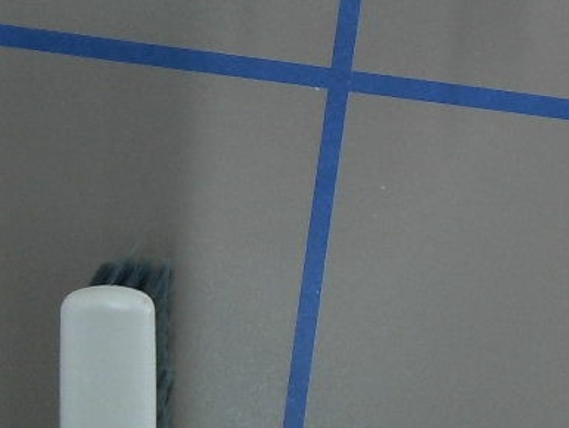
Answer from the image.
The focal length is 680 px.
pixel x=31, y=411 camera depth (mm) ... 343
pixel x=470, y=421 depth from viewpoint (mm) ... 346
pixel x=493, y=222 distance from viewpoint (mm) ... 332
